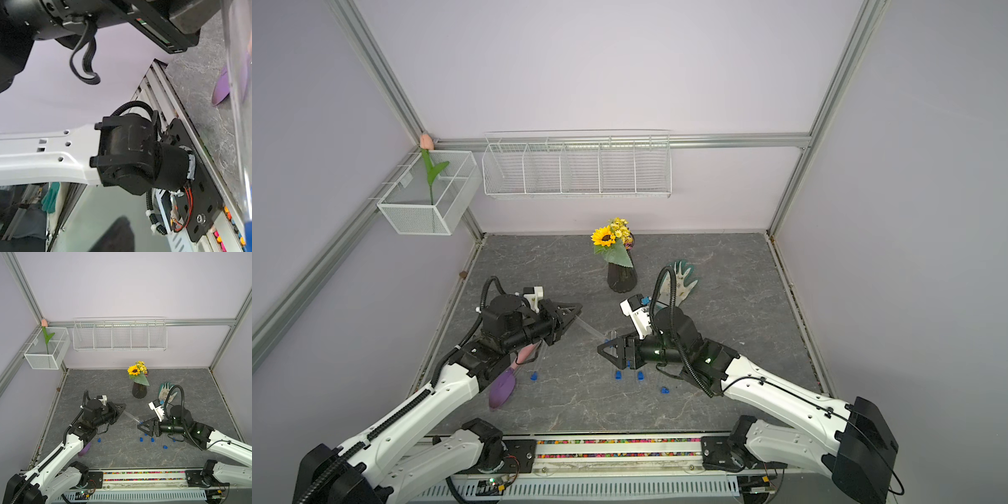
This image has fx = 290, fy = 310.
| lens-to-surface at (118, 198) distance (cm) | 67 |
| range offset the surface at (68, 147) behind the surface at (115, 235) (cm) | 31 |
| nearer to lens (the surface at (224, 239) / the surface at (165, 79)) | surface at (224, 239) |
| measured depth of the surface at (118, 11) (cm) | 15 |
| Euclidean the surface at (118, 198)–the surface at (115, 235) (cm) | 59 |
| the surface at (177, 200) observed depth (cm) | 48 |
